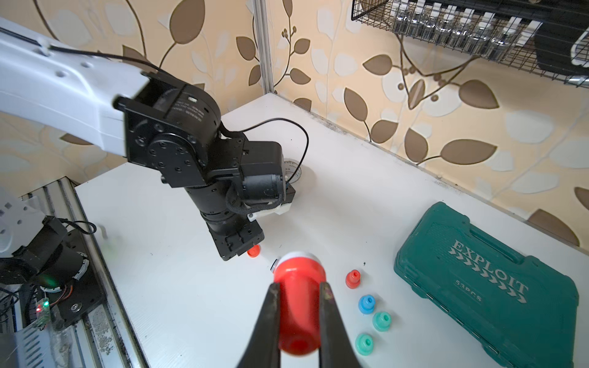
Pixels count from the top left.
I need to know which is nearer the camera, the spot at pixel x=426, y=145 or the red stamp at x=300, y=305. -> the red stamp at x=300, y=305
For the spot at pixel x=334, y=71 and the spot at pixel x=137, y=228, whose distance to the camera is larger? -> the spot at pixel x=334, y=71
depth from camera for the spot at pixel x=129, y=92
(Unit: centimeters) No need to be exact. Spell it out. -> eighteen centimetres
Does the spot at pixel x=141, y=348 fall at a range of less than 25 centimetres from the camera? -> no
